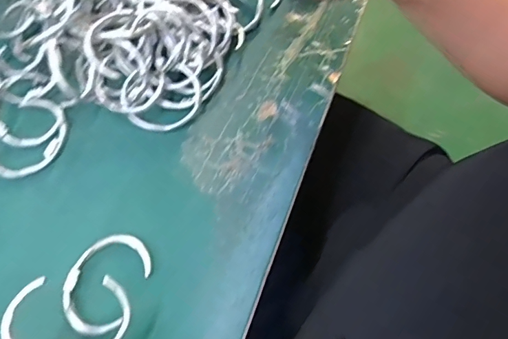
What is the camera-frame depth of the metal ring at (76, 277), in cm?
30.7
